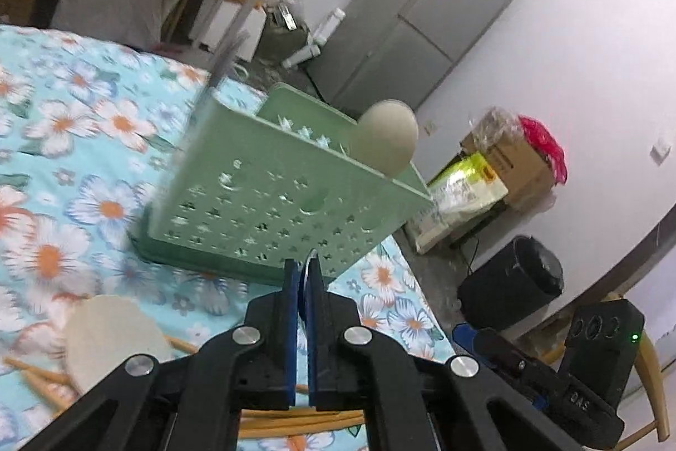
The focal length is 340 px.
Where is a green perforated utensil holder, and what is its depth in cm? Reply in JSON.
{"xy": [261, 189], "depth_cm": 20.9}
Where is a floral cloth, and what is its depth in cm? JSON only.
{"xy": [17, 184], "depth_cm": 18.0}
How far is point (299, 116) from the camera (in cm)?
24.5
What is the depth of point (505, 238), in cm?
169.3
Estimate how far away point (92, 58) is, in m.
0.315
